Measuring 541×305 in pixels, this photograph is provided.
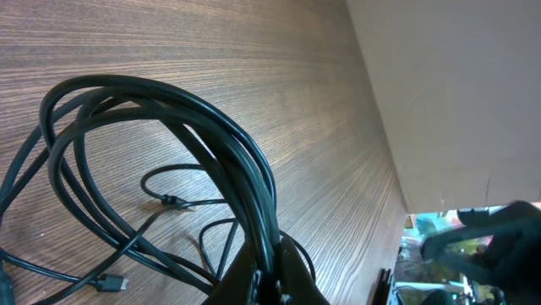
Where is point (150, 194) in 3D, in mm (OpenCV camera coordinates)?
(-97, 33, 221)

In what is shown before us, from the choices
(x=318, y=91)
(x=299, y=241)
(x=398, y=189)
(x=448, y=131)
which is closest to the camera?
(x=299, y=241)

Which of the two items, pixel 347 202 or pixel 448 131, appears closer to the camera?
pixel 347 202

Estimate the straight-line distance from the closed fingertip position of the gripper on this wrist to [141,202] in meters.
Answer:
0.157

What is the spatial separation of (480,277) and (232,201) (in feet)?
0.690

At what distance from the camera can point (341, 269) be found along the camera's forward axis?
1.495ft

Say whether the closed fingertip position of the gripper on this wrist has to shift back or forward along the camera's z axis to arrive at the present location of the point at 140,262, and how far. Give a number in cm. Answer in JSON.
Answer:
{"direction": "forward", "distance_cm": 10.3}

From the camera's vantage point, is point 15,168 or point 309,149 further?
point 309,149

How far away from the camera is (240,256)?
76mm

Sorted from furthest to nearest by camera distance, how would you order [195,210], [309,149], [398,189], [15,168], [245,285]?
1. [398,189]
2. [309,149]
3. [195,210]
4. [15,168]
5. [245,285]

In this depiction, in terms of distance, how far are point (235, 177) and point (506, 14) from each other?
88.6 cm

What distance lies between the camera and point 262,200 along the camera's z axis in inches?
3.17

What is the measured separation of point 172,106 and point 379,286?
0.632m

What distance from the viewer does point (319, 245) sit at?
0.417m

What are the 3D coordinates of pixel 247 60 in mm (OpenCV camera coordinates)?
(-32, -123, 364)

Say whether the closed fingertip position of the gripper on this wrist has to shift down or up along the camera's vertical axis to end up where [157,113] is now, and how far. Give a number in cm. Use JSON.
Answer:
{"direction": "up", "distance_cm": 4.5}

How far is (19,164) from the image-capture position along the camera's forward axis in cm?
15.9

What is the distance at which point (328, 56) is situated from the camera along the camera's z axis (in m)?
0.607

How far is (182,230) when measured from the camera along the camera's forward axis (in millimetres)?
238

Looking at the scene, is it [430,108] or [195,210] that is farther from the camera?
[430,108]

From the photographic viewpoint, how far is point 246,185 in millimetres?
79

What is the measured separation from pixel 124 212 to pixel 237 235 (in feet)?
0.392

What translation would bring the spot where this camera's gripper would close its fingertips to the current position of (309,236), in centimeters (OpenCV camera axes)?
(5.7, 8.8, 30.4)

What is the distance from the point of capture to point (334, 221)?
471 millimetres

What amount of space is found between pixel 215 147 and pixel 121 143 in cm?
16.7

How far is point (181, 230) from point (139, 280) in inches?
1.94

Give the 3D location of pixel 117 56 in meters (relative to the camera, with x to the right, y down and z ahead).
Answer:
(-0.126, -0.080, 0.223)
